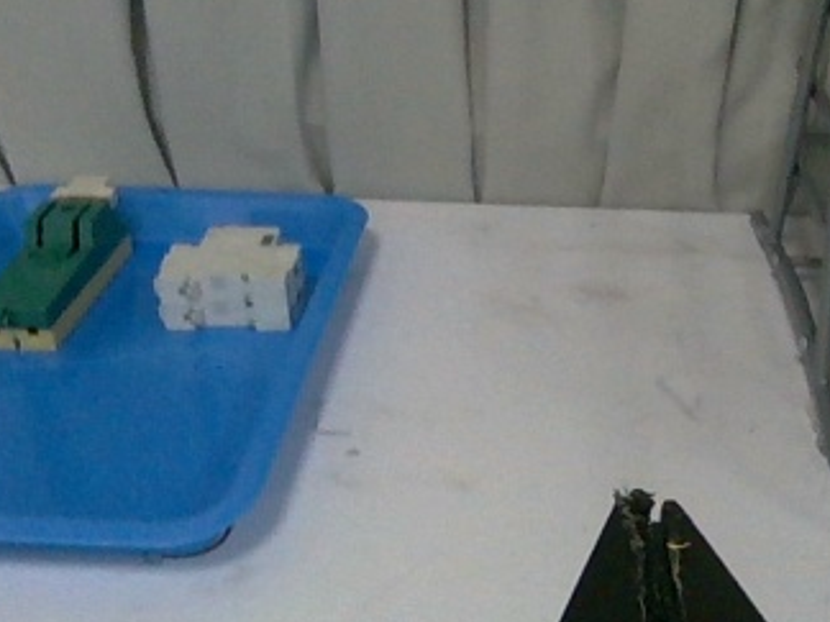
Direction check: does moving the white block at column 229, row 282 to the green-and-cream block at column 49, row 277 mean going left or right in the image?

Left.

Does the green-and-cream block at column 49, row 277 measure wider than 0.025 m?

Yes.

Is the white block at column 229, row 282 narrow enough for gripper fingers that max out at 0.06 m?

No.

